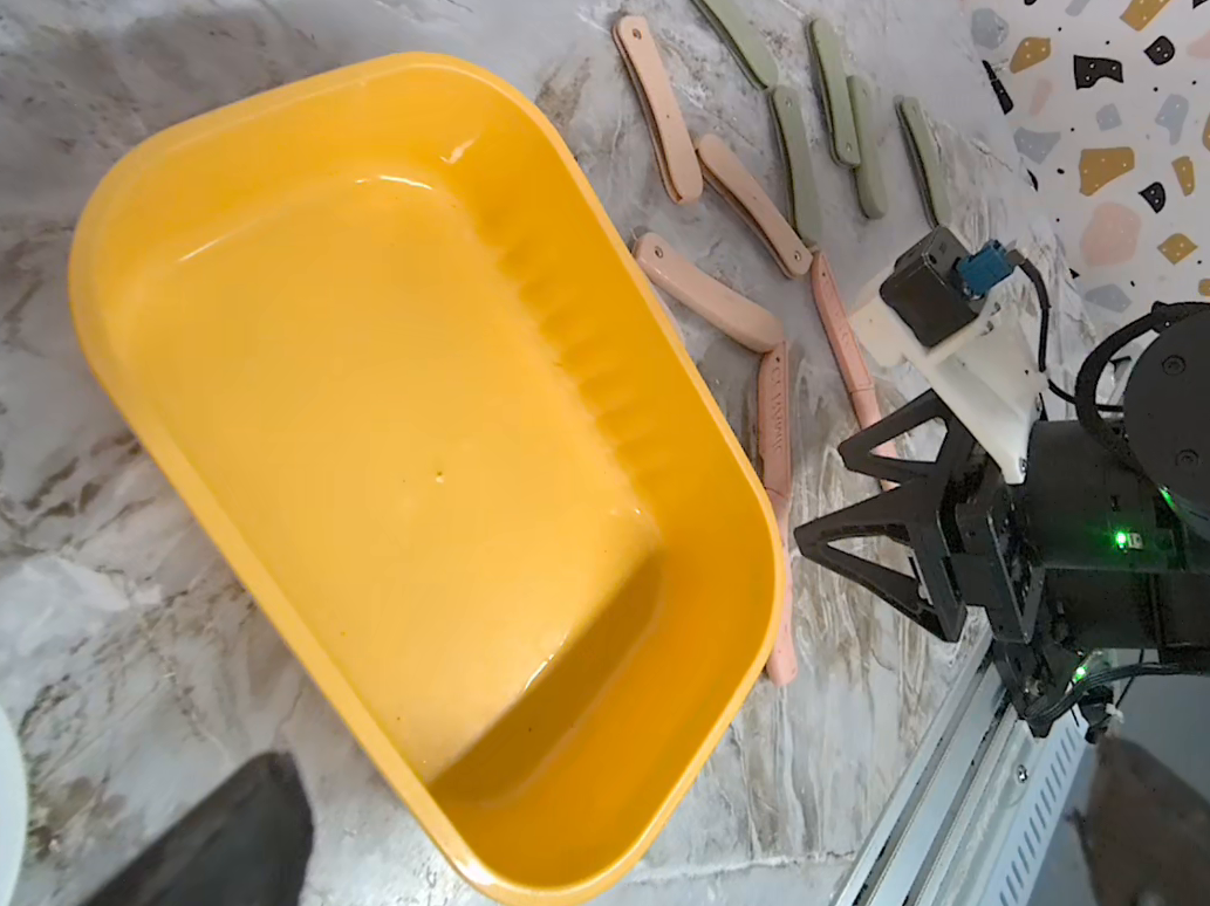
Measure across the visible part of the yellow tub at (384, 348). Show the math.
Real span ≈ 23.9 cm
Edge pixels: (220, 110), (698, 769)
Span in pixels = √((698 - 220)² + (769 - 110)²) = 814 px
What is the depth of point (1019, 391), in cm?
30.4
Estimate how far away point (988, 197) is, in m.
0.665
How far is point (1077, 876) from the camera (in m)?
0.523
